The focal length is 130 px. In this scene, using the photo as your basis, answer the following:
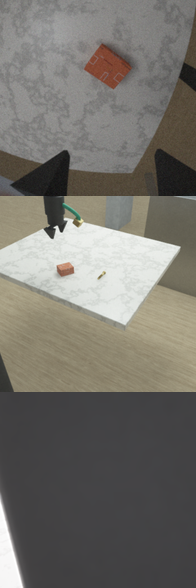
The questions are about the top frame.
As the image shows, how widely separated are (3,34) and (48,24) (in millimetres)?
115

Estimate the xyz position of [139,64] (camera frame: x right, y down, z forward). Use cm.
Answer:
(7.6, -6.2, 22.1)

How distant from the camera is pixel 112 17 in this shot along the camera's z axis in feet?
0.594

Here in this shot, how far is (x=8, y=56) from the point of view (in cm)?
22.2

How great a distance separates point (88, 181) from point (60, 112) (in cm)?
265.1

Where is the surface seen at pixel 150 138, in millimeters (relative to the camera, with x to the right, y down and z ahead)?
(144, 114, 320)

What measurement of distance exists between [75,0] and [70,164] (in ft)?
1.555

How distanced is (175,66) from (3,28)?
14.61 inches

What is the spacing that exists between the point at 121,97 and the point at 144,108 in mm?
61

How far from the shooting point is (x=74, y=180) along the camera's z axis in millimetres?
2283

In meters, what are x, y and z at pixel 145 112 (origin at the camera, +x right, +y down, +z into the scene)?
(0.108, 0.032, 0.274)

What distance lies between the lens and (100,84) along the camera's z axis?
0.808ft

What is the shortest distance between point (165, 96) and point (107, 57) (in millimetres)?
160

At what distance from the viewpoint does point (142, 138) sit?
319 mm

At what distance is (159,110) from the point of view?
0.884ft

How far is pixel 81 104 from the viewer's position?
0.272 metres

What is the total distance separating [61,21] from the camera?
18.8 cm

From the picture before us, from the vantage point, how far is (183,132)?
4.713 ft
